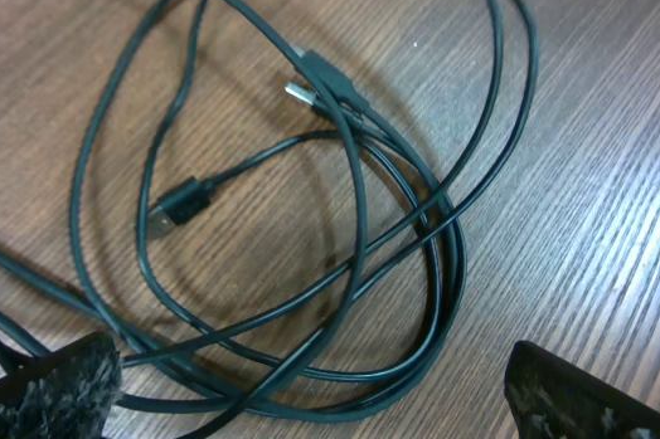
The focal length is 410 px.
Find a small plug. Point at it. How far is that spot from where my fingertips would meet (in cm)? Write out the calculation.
Where the fingertips would meet: pixel (314, 358), depth ≈ 9.5 cm
Small plug: pixel (182, 204), depth ≈ 15.1 cm
Ahead = object depth − fingertip depth = 15.1 − 9.5 = 5.6 cm
Right of the fingertips ≈ -4.9 cm
Down from the fingertips ≈ -3.7 cm
Straight-line distance = √(ahead² + right² + down²) = √(5.6² + (-4.9)² + (-3.7)²) = 8.3 cm
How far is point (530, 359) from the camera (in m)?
0.087
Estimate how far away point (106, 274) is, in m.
0.151
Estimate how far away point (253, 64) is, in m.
0.179
